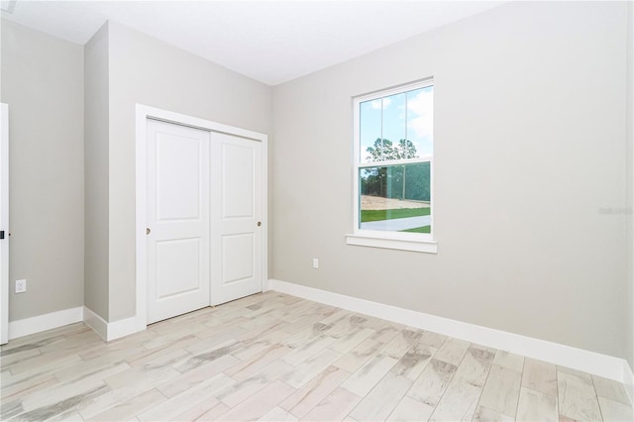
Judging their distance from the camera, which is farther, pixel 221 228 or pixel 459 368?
pixel 221 228

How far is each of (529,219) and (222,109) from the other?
3.32 metres

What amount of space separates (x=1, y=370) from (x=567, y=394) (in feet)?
12.7

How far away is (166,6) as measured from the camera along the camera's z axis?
2.51 m

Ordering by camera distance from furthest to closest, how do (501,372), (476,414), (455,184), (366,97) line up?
1. (366,97)
2. (455,184)
3. (501,372)
4. (476,414)

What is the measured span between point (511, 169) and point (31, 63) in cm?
441

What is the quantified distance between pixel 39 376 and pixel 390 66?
154 inches

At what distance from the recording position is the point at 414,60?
2932mm

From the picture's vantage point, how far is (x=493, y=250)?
2.53 meters

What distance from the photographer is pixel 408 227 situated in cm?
311

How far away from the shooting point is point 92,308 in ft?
9.67

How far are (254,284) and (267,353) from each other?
1.65 meters

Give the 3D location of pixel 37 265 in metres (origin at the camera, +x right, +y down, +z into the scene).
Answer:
(-2.68, 0.53, 2.85)

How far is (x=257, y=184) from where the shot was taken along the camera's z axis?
4016 millimetres

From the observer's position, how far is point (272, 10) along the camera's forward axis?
8.39ft

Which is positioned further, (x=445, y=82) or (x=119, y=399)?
(x=445, y=82)

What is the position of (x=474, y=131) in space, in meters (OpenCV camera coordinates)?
(1.38, -0.70, 2.62)

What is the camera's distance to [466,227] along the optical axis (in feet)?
8.73

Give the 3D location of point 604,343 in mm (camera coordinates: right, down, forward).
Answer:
(2037, 936, 2105)

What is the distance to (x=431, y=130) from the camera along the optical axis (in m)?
2.94

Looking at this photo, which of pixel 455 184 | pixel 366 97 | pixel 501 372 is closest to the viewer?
pixel 501 372

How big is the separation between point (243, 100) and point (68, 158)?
6.44 feet

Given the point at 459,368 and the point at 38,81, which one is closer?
the point at 459,368
